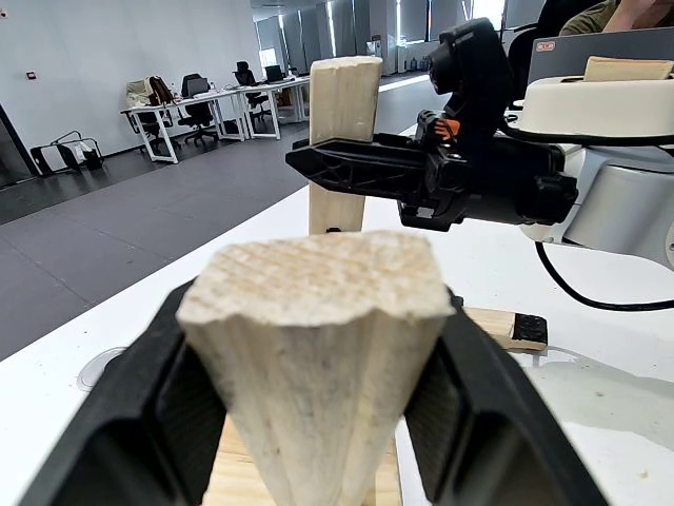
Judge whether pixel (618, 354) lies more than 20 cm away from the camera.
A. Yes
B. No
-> A
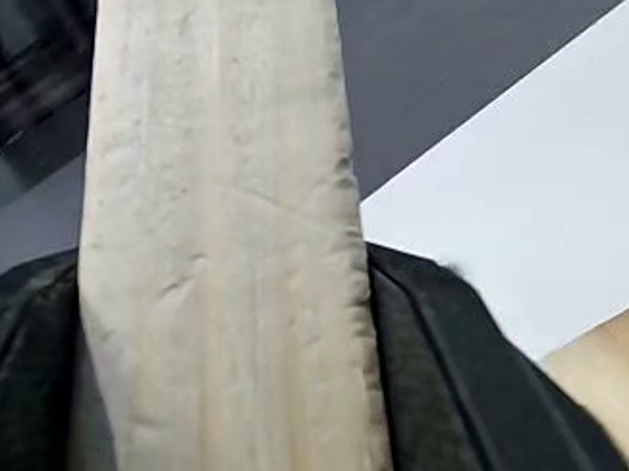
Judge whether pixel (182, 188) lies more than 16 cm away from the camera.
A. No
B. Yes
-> A
